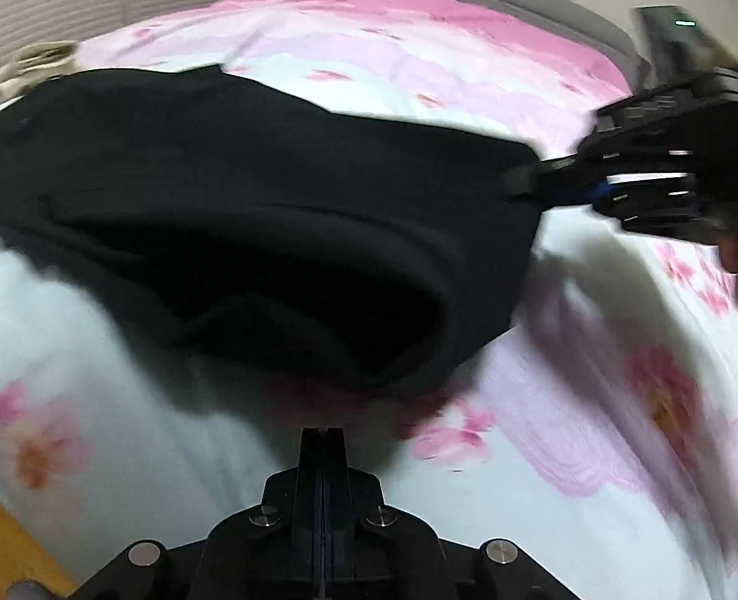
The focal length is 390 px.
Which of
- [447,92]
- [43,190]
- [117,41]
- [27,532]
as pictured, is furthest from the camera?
[117,41]

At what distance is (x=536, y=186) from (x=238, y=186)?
154 millimetres

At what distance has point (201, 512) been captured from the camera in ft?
0.32

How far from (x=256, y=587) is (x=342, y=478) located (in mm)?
39

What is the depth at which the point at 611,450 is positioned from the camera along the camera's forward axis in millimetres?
159

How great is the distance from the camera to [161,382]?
11.8 cm

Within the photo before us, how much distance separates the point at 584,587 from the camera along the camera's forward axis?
0.10m

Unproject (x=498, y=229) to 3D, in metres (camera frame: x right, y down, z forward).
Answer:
(0.066, -0.036, 0.187)

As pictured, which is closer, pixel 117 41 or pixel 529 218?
pixel 529 218

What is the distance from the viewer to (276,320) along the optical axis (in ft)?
0.40

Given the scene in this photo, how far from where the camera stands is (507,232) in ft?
0.61

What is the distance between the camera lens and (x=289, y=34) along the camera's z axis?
0.50 metres

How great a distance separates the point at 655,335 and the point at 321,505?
24.0 centimetres

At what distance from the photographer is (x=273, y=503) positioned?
0.270 ft

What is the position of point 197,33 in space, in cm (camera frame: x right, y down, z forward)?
(-29.9, -51.8, 55.2)

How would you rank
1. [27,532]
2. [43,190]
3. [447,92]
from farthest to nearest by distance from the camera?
[447,92], [43,190], [27,532]

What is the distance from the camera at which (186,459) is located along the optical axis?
0.10 m

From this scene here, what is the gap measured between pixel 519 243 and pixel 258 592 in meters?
0.18

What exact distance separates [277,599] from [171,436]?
6.9cm

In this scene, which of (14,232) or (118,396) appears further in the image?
(14,232)

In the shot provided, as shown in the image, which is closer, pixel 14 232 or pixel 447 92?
pixel 14 232

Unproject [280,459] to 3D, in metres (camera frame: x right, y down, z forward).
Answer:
(-0.028, 0.051, 0.114)

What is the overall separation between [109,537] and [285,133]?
232 millimetres
